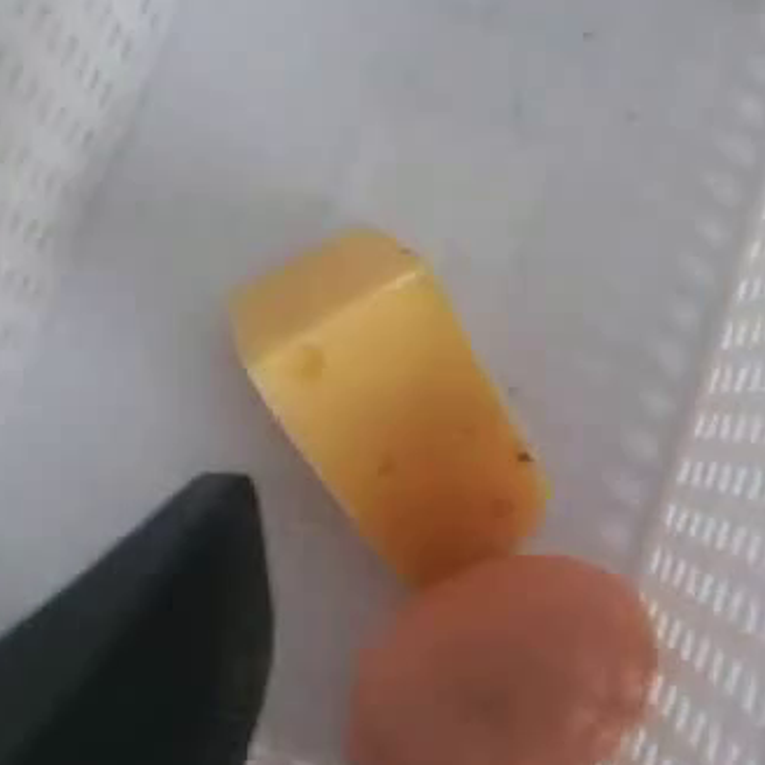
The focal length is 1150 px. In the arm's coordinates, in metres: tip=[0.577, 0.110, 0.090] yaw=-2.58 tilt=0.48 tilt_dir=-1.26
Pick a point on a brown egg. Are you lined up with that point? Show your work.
Brown egg: pixel (500, 686)
Where the gripper would land: (475, 469)
Offset right in the image ≈ 0.004 m
Offset up in the image ≈ -0.033 m
Image right, in the arm's axes = (cos(yaw), sin(yaw)) = (cos(-2.58), sin(-2.58)) = (-0.846, -0.533)
Image up, in the arm's axes = (-sin(yaw), cos(yaw)) = (0.533, -0.846)
Move = offset right × image right + offset up × image up = 0.004 × (-0.846, -0.533) + (-0.033) × (0.533, -0.846) = (-0.021, 0.026) m
Target = tip + move = (0.577, 0.110) + (-0.021, 0.026) = (0.556, 0.136) m
Distance to move = √((-0.021)² + 0.026²) = 0.033 m
Lined up (within 0.02 m)? 0.033 ≥ 0.02, so no
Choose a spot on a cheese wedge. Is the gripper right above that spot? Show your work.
Cheese wedge: pixel (383, 402)
Where the gripper would land: (475, 469)
Offset right in the image ≈ -0.017 m
Offset up in the image ≈ 0.012 m
Image right, in the arm's axes = (cos(yaw), sin(yaw)) = (cos(-2.58), sin(-2.58)) = (-0.846, -0.533)
Image up, in the arm's axes = (-sin(yaw), cos(yaw)) = (0.533, -0.846)
Move = offset right × image right + offset up × image up = -0.017 × (-0.846, -0.533) + 0.012 × (0.533, -0.846) = (0.021, -0.001) m
Target = tip + move = (0.577, 0.110) + (0.021, -0.001) = (0.598, 0.109) m
Distance to move = √(0.021² + (-0.001)²) = 0.021 m
Lined up (within 0.02 m)? 0.021 ≥ 0.02, so no
